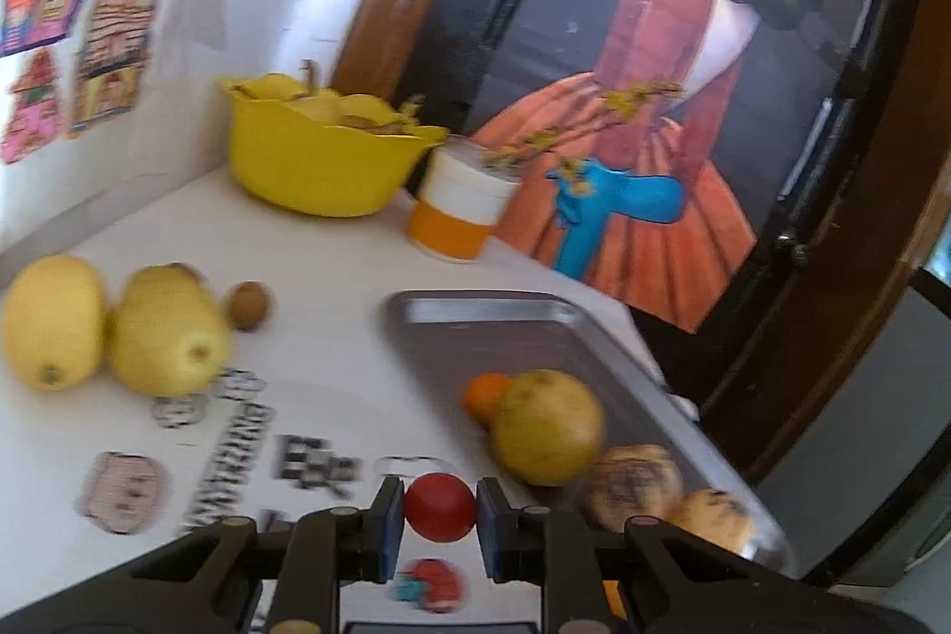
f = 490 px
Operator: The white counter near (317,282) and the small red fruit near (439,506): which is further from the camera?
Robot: It would be the white counter.
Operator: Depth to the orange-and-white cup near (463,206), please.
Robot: Roughly 41.4 centimeters from the viewpoint.
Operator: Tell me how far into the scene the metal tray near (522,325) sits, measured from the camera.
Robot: The camera is 38.5 centimeters from the metal tray near (522,325).
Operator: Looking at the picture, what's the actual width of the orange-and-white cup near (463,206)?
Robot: I'd say 7.8 centimeters.
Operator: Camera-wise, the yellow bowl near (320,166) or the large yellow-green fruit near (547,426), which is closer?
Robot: Pretty sure it's the large yellow-green fruit.
